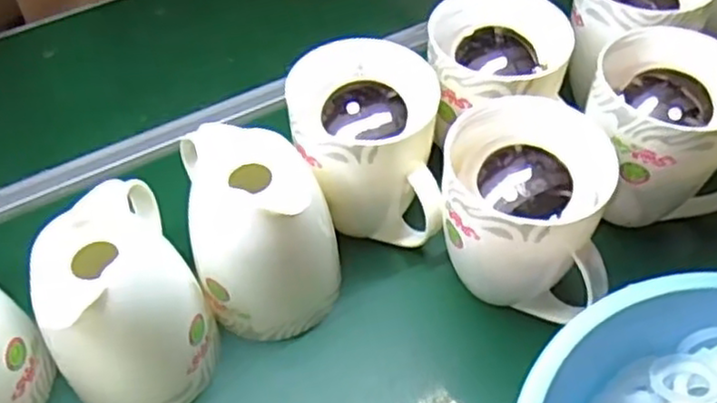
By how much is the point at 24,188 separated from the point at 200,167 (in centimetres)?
33.6

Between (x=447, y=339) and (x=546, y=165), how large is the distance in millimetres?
217

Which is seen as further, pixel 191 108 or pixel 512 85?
pixel 191 108

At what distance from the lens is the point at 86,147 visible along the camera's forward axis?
0.940 m

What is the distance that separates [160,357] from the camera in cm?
63.9

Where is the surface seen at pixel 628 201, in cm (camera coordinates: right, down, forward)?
(28.4, 0.0, 74.4)

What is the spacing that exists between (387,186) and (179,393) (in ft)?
0.939

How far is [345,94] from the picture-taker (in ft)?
2.496

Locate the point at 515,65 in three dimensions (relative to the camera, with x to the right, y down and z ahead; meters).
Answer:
(0.175, -0.151, 0.784)

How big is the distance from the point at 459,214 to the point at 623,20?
326mm

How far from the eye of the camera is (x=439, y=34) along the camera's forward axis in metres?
0.759

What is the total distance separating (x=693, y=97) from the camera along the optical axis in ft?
2.361

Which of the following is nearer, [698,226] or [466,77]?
[466,77]

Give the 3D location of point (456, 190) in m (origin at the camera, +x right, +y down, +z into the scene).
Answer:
(0.086, -0.010, 0.621)

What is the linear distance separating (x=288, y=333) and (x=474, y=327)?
0.642 feet

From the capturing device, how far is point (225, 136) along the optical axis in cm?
67.5

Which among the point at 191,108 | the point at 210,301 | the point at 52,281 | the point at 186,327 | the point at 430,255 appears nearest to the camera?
the point at 52,281

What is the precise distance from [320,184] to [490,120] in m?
0.177

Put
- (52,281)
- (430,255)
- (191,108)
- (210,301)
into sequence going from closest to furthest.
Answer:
(52,281), (210,301), (430,255), (191,108)

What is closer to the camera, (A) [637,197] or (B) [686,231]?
(A) [637,197]

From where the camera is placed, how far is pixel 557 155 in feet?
2.192

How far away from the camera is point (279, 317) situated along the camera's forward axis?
713 mm

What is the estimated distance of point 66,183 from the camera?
2.789 ft
